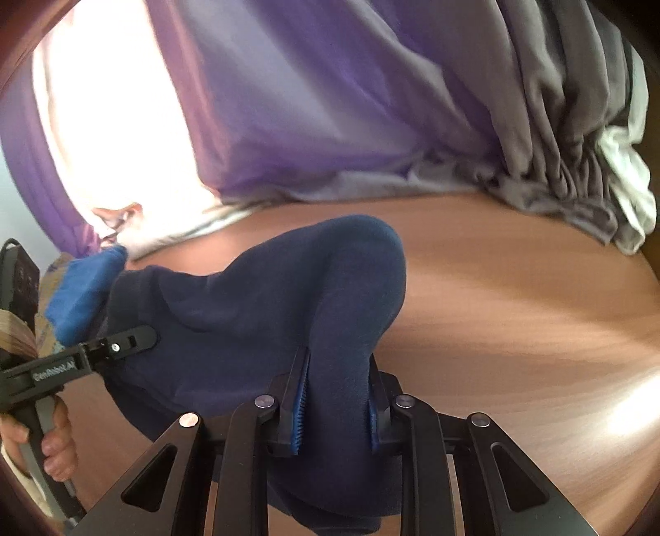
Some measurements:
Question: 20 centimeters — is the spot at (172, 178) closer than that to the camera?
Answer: No

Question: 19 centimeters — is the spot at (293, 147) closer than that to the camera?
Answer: No

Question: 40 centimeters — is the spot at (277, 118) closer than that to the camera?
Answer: Yes

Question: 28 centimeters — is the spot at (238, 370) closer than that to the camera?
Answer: Yes

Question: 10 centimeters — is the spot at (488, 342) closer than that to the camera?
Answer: No

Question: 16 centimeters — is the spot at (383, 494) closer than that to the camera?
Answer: Yes

